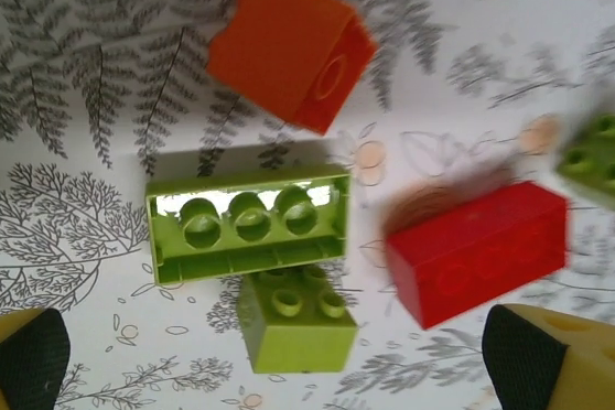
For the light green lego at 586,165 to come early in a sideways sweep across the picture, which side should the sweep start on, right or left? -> right
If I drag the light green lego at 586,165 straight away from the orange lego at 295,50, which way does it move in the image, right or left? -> right
